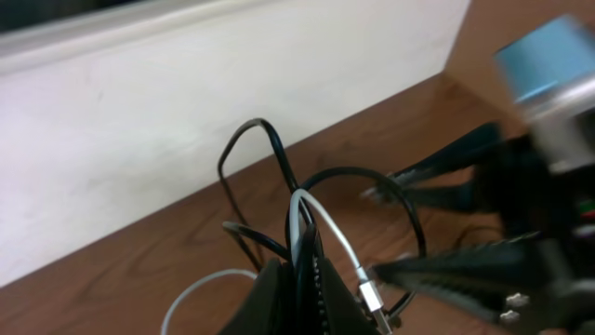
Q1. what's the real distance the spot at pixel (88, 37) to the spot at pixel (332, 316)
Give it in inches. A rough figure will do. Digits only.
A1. 18

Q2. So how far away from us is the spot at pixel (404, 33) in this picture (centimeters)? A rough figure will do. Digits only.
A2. 73

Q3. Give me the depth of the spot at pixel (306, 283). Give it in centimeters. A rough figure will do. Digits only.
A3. 9

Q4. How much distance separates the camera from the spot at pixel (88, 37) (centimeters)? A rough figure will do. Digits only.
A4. 38

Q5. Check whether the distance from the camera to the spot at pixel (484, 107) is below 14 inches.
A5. no

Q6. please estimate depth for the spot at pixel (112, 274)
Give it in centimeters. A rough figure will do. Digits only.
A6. 56

